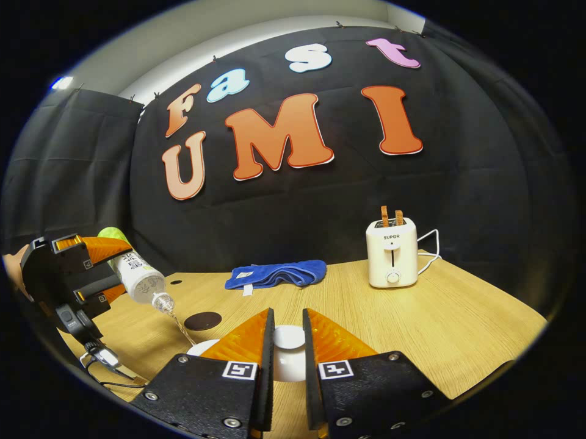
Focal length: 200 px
The z-distance from the camera to point (215, 315) is 0.380 meters.
Between the blue towel at (278, 274) and the toaster at (392, 253), the distance is 0.327 meters.
The photo places the toaster at (392, 253) at a depth of 0.351 meters.
The blue towel at (278, 274) and the lid at (288, 338) differ in depth, and the closer of them is the lid.
